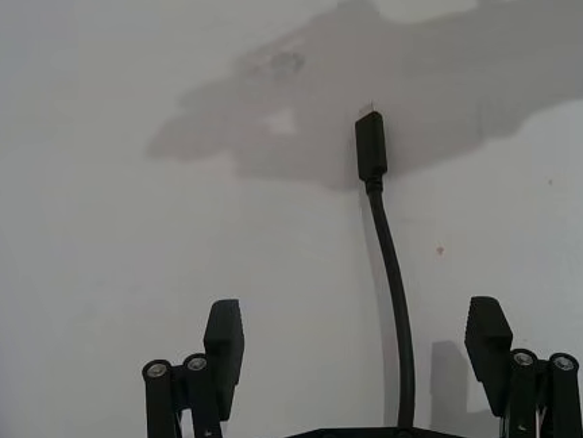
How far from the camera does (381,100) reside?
0.25 metres

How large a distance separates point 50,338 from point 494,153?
7.79 inches

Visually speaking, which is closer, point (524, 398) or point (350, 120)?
point (524, 398)

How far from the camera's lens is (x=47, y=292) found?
227mm

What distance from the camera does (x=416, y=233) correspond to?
0.21 m

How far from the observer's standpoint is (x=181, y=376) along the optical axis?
5.60 inches

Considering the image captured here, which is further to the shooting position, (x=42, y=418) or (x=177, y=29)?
(x=177, y=29)

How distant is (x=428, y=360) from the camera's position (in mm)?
185

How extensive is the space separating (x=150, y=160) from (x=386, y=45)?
0.13 m

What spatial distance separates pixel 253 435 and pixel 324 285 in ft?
0.20

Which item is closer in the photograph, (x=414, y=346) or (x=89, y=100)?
(x=414, y=346)

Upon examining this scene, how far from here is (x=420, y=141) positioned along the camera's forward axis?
0.764 ft

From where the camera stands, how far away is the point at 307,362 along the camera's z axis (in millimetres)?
194

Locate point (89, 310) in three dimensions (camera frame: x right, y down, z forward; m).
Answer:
(-0.081, 0.037, 0.219)

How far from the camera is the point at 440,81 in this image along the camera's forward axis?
0.25 meters

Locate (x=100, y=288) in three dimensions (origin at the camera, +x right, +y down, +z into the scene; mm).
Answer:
(-78, 29, 223)

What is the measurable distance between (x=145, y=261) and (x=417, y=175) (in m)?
0.12
